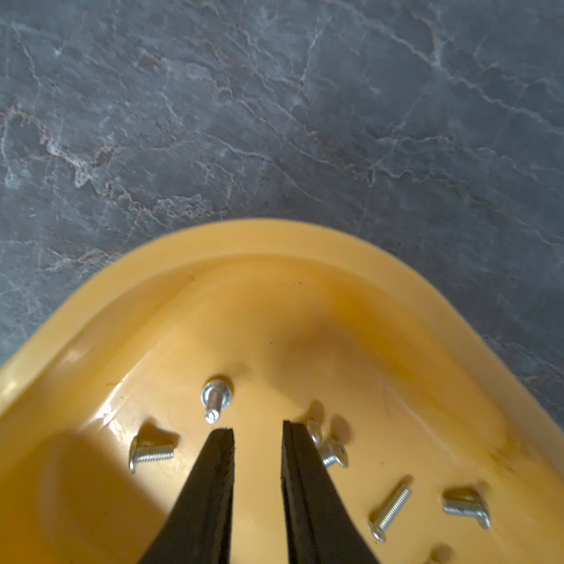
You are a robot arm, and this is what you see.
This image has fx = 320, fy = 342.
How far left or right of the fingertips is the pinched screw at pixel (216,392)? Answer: Left by 1.7 centimetres.
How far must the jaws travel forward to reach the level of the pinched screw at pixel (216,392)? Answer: 2.6 centimetres.
